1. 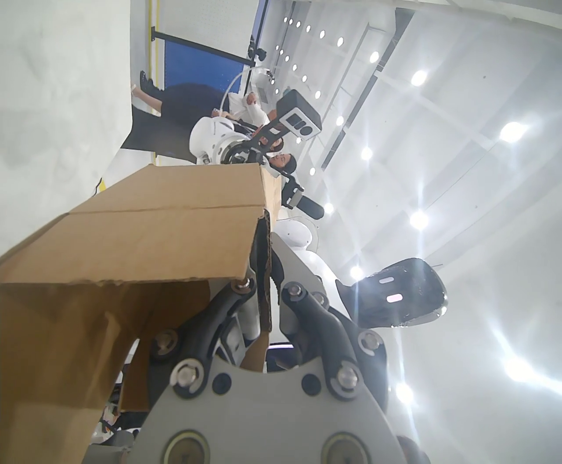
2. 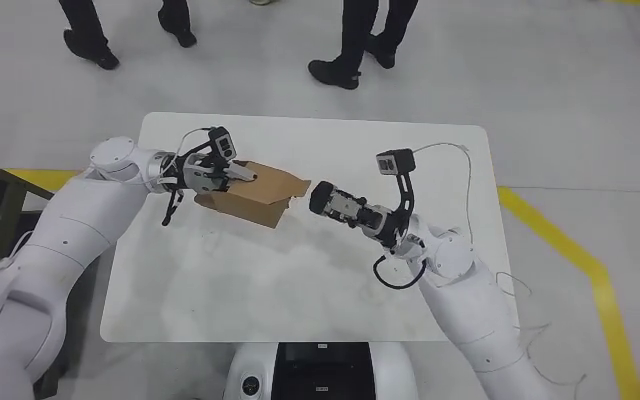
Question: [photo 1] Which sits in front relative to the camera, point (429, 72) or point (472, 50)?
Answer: Point (472, 50)

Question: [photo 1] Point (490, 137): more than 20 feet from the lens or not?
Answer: No

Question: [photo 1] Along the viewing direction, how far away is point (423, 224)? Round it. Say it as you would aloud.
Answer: Twelve feet

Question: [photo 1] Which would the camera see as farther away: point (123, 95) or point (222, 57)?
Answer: Point (222, 57)

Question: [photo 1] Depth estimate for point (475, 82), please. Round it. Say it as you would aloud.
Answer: Nine feet

